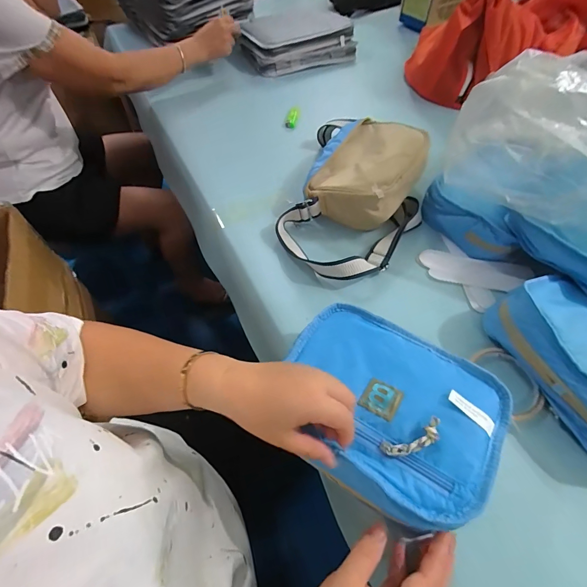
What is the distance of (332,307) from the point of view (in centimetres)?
40.9

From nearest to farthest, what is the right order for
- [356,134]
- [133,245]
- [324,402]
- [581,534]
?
[324,402] → [581,534] → [356,134] → [133,245]

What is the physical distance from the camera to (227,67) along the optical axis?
89.1 centimetres

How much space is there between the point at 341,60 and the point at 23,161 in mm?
852

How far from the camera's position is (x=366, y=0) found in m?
1.189

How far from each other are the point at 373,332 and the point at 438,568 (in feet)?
0.714

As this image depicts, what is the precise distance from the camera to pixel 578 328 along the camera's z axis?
0.391m

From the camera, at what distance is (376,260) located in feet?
1.699

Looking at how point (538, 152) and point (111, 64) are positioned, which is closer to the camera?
point (538, 152)

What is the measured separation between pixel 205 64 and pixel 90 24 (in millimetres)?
645

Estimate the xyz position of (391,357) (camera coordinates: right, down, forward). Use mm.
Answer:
(109, 72, 374)

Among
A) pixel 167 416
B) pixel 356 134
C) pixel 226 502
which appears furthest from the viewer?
pixel 356 134

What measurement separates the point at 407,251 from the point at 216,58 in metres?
0.734

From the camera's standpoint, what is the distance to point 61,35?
63.9cm

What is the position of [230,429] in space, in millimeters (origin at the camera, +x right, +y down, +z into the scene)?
(-106, 228, 545)

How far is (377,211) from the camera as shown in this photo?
527 millimetres

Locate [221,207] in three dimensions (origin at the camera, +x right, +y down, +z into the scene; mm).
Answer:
(-144, -168, 665)

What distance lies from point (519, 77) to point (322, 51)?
0.686 metres

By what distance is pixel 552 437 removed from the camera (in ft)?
1.251

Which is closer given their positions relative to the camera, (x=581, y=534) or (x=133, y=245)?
(x=581, y=534)

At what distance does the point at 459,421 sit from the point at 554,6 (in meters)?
1.003

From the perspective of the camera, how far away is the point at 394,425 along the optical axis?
327 millimetres

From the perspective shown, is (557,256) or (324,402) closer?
(324,402)
